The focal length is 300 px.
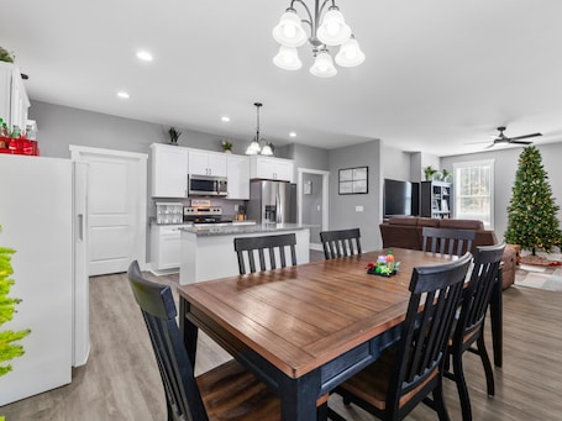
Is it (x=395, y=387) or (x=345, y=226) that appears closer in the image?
(x=395, y=387)

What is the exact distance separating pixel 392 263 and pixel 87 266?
224 cm

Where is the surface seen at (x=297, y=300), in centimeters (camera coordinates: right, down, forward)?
(9, 41, 137)

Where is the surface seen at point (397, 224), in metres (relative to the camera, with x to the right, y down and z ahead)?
(1.95, 0.22, 4.66)

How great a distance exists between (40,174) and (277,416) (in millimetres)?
2059

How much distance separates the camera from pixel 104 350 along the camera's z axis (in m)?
2.70

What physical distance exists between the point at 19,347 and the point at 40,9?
234 cm

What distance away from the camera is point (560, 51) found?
2270 millimetres

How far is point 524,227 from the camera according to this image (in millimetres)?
5413

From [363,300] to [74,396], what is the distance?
6.44 feet

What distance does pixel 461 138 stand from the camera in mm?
5734

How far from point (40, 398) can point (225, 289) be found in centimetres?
154

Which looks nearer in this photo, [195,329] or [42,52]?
[195,329]

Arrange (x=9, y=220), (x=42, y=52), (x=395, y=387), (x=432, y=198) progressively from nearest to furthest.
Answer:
1. (x=395, y=387)
2. (x=9, y=220)
3. (x=42, y=52)
4. (x=432, y=198)

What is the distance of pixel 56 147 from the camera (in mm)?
4946

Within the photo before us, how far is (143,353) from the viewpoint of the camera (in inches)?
103

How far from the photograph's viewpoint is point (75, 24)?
2.61 meters

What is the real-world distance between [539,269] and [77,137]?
26.0ft

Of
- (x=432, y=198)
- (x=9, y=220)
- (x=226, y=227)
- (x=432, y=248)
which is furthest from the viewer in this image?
(x=432, y=198)

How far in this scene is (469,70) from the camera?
2800 millimetres

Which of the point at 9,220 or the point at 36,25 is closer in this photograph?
the point at 9,220

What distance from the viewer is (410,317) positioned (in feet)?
3.37

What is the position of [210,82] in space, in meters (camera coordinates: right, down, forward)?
(-0.77, -1.50, 3.58)
